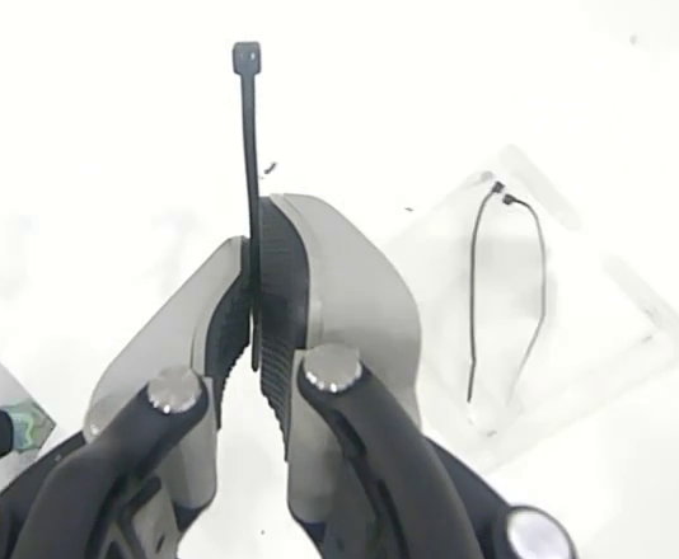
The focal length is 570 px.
| measured depth of point x=453, y=482 | 0.085 meters. |
| which nearer point x=66, y=6 or point x=645, y=457 | Point x=645, y=457. |
| closer to camera (point x=185, y=165 vs point x=174, y=338) | Point x=174, y=338. |
| distance point x=645, y=457 to point x=185, y=165 | 0.252 meters. |
